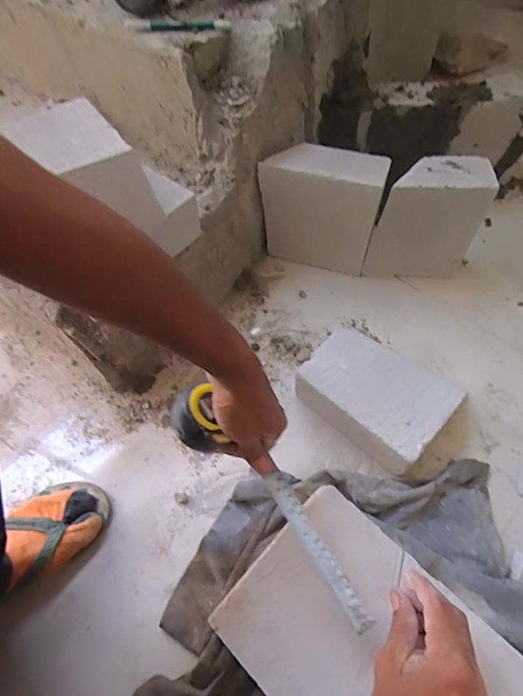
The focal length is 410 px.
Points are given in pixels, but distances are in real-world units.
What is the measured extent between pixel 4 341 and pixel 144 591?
487 mm

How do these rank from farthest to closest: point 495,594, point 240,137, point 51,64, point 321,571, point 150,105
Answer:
point 51,64 → point 150,105 → point 240,137 → point 495,594 → point 321,571

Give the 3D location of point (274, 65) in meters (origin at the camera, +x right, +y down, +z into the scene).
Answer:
(0.018, -0.400, 0.578)

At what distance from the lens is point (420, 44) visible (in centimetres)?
90.3

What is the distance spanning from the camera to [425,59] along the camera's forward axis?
38.74 inches

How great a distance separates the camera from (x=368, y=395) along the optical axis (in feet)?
1.85

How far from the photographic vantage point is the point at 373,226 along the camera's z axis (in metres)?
0.67

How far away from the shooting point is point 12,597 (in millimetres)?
509

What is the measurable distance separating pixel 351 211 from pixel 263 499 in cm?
46.1

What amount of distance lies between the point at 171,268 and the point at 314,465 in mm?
395

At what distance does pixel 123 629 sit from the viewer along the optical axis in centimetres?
49.3

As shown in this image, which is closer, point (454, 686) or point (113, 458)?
point (454, 686)

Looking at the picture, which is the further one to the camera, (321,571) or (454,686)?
(321,571)

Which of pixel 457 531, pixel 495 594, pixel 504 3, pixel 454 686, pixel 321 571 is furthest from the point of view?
pixel 504 3

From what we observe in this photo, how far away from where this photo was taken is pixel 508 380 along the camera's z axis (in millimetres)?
640

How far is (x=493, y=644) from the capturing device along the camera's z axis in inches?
16.01

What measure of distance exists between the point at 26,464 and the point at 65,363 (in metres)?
0.17

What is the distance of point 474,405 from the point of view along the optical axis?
0.62 metres

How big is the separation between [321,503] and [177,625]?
226 mm

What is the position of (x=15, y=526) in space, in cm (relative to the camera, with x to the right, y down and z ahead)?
(-31.3, 22.7, 51.8)

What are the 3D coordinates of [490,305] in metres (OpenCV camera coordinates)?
(0.402, -0.074, 0.715)

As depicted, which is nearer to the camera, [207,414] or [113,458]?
[207,414]

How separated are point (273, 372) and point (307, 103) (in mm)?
454
